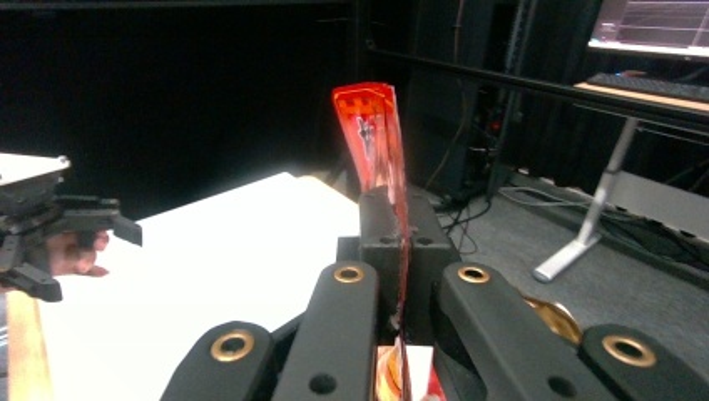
the spot at (243, 109) distance from lens - 1.44 meters
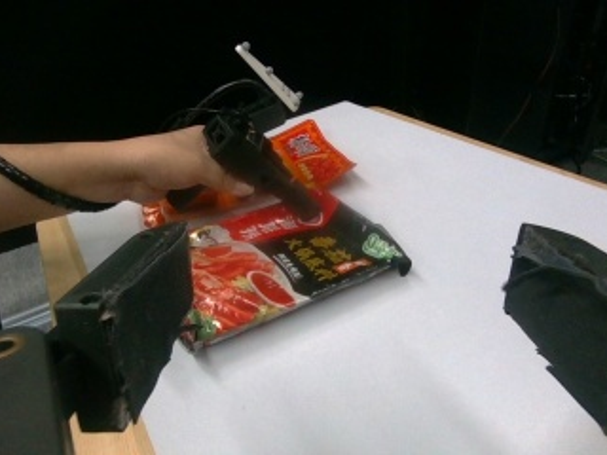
the spot at (293, 61) distance from lens - 1.40 meters
